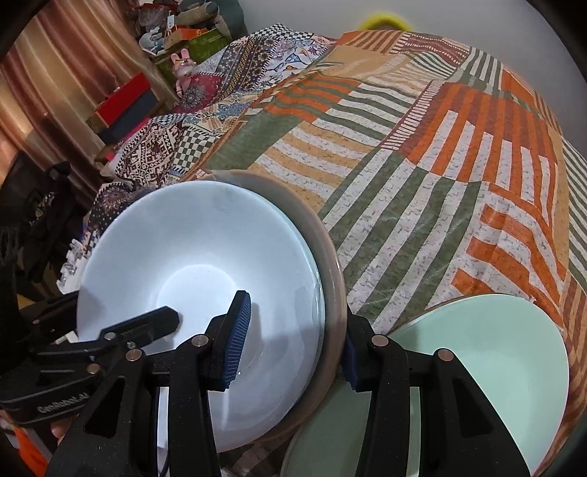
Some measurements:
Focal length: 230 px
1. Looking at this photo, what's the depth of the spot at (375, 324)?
About 122 mm
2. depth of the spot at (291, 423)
About 77 mm
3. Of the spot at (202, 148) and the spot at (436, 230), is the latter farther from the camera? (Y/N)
N
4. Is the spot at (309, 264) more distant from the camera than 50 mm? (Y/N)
Y
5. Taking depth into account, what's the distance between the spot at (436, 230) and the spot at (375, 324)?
About 72 mm
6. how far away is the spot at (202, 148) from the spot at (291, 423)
About 524 mm
